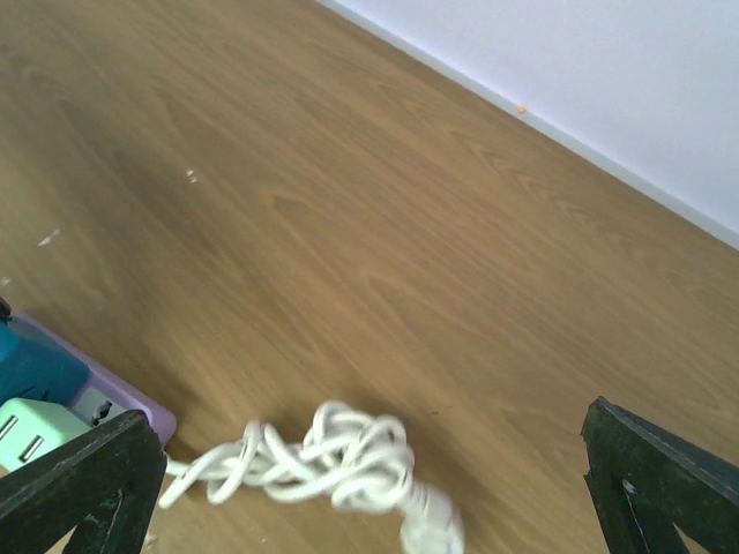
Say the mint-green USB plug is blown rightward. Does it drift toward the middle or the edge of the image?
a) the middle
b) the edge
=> a
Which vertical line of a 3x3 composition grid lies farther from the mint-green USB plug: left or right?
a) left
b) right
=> b
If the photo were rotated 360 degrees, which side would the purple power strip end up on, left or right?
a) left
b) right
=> a
